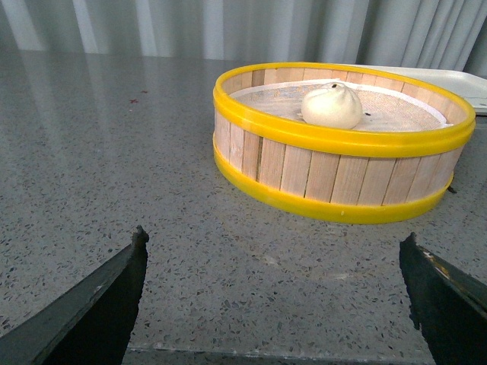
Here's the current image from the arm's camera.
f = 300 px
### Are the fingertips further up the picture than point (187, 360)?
Yes.

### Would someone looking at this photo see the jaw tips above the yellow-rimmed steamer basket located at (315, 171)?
No.

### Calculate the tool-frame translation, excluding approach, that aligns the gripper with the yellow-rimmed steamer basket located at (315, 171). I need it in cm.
Right: 4 cm, then down: 2 cm.

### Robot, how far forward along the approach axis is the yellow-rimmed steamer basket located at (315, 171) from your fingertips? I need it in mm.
101 mm.

